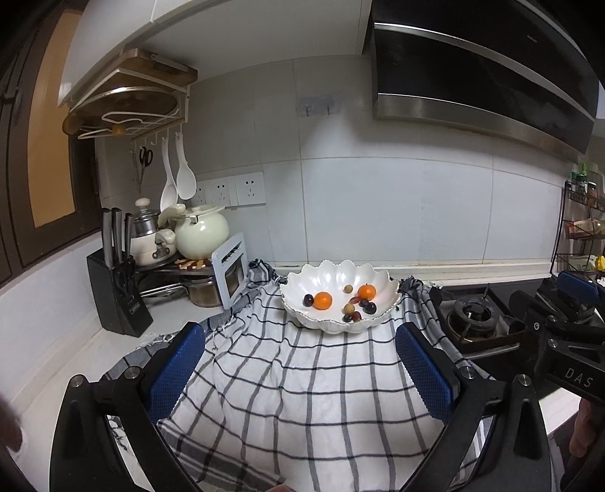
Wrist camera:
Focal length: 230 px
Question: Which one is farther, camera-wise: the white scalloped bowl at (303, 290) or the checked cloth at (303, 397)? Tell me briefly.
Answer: The white scalloped bowl, it's more distant.

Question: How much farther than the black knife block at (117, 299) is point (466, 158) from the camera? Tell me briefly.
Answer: Something like 7.1 centimetres.

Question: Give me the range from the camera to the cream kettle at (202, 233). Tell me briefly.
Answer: It's about 54.6 centimetres away.

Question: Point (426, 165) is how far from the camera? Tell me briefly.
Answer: Looks like 53.1 centimetres.

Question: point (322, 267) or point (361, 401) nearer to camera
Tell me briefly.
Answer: Point (361, 401), by the look of it.

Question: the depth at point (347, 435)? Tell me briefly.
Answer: It's about 25.6 centimetres away.

